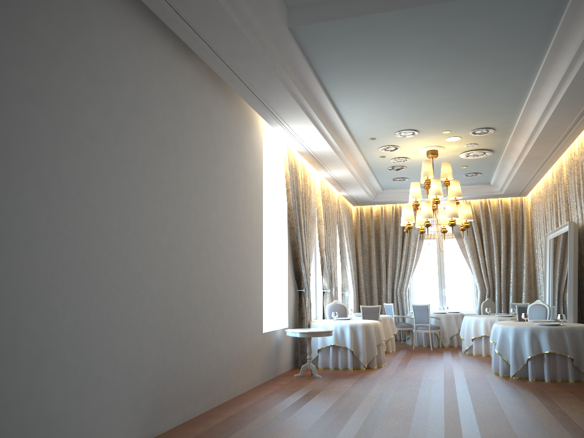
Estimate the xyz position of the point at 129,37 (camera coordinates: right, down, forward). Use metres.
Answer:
(-1.56, -1.73, 4.83)

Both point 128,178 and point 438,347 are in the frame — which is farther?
point 438,347

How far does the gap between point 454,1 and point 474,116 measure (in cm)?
369

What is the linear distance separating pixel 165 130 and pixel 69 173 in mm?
1603

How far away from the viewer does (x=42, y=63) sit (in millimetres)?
3734

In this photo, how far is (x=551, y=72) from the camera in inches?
265

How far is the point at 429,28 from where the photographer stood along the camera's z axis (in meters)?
5.71

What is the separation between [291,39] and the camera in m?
5.83

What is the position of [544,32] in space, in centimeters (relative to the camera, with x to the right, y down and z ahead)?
(290, -214, 582)

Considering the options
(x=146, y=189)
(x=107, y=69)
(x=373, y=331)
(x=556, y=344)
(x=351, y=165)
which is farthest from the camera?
(x=351, y=165)

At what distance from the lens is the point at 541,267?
13.1 meters

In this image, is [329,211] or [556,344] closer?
[556,344]

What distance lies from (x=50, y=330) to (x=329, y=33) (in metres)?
4.23

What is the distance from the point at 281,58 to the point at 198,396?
4115 mm

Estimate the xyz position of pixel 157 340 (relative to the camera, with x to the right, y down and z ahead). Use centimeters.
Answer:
(-134, 121, 505)

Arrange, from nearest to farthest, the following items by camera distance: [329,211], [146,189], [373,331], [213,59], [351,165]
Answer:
[146,189], [213,59], [373,331], [351,165], [329,211]

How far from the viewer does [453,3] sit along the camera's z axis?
5.21 m

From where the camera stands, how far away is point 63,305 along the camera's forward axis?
382cm

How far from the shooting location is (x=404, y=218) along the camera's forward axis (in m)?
10.1

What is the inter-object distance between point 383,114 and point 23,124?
19.8ft

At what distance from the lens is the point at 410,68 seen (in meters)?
6.72

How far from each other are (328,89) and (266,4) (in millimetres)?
2410

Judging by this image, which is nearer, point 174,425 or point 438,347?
point 174,425
